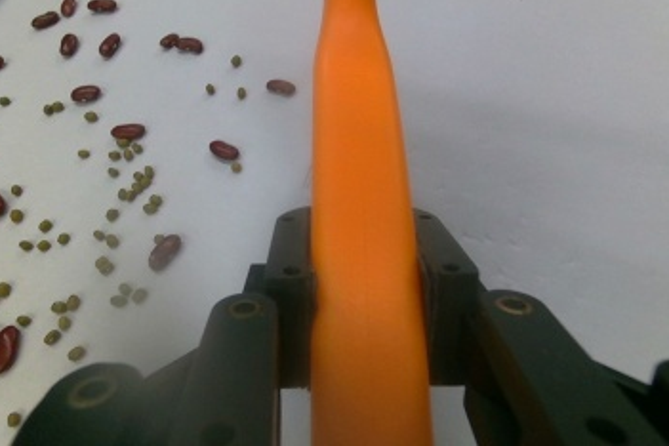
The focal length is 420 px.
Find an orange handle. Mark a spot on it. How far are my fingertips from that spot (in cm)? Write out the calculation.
Where the fingertips would meet: at (348, 240), depth ≈ 11.2 cm
Orange handle: at (368, 338), depth ≈ 7.3 cm
Forward = object depth - fingertip depth = 7.3 - 11.2 = -3.9 cm
Right of the fingertips ≈ 0.1 cm
Down from the fingertips ≈ 1.5 cm
Distance = √(forward² + right² + down²) = √((-3.9)² + 0.1² + 1.5²) = 4.2 cm
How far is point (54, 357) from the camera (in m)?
0.153
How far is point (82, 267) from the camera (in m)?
0.169
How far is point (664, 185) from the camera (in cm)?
15.8
